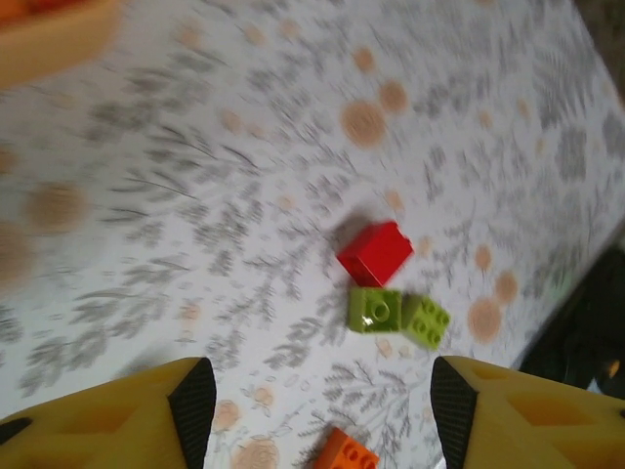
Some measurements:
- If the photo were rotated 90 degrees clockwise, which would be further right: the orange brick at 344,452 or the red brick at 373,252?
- the red brick
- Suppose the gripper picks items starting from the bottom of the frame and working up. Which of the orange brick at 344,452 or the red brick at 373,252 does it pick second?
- the red brick
